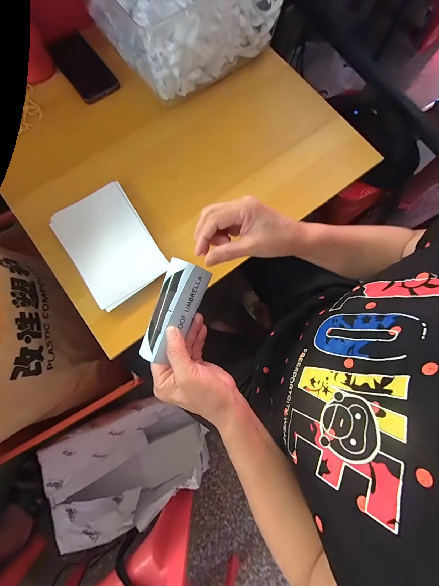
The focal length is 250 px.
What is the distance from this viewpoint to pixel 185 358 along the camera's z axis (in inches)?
10.26

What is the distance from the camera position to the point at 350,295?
0.280 metres

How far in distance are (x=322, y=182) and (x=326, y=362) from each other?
364 millimetres

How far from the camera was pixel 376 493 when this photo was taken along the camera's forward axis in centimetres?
16.6

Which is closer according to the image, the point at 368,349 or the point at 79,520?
the point at 368,349

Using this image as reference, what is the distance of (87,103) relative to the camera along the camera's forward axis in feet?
1.530

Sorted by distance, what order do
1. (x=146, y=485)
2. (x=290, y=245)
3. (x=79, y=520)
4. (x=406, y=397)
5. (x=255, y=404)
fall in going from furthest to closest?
(x=146, y=485), (x=79, y=520), (x=255, y=404), (x=290, y=245), (x=406, y=397)

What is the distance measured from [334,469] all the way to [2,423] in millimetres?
563

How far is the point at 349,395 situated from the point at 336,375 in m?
0.022

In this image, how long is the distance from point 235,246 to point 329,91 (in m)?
1.167

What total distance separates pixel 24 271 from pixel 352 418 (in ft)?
1.875

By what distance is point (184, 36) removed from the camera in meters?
0.383

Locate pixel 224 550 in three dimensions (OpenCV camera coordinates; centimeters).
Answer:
(1.6, 83.8, 80.2)

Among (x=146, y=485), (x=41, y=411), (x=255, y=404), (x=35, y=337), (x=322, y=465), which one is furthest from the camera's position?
(x=146, y=485)

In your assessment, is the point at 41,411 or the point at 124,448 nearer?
the point at 41,411

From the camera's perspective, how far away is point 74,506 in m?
0.665

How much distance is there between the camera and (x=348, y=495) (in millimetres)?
180

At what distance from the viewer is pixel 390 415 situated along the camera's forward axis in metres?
0.174

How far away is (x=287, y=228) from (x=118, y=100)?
44.2 centimetres

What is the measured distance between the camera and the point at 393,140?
0.592 metres

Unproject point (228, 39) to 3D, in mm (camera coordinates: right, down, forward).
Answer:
(16, -434, 421)

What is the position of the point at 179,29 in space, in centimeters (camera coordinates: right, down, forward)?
(-6.1, -40.4, 37.7)

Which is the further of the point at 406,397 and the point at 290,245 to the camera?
the point at 290,245
